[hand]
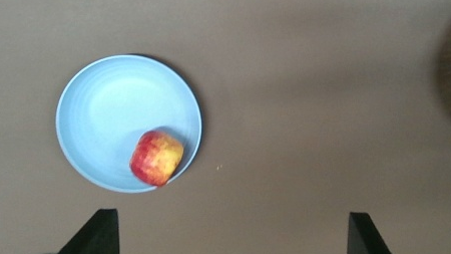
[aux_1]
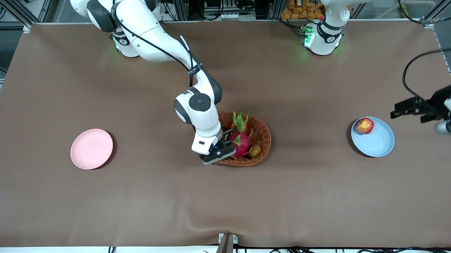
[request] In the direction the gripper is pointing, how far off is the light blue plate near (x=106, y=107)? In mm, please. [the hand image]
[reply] 387 millimeters along the approach axis.
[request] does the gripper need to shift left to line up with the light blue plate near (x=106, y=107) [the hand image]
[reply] Yes.
